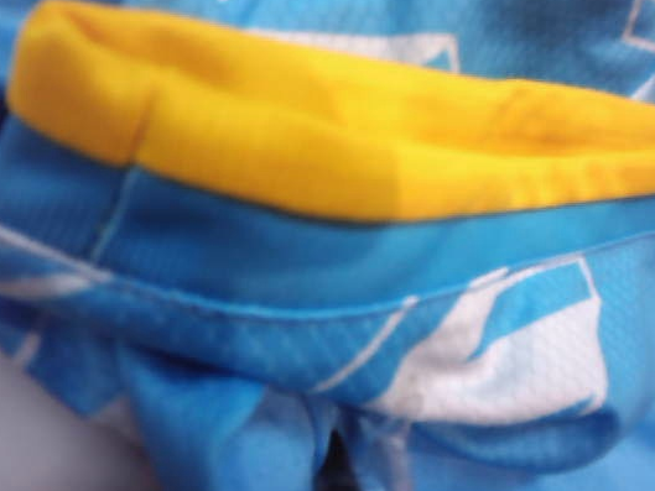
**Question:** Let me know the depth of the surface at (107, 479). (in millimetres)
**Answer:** Approx. 89 millimetres.

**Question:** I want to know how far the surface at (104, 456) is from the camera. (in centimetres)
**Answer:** Approx. 8.9 centimetres.

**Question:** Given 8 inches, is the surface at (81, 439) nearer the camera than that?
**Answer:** Yep.

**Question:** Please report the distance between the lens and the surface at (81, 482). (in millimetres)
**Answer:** Approx. 87 millimetres.

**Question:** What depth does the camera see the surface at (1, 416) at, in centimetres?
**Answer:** Approx. 8.3 centimetres.

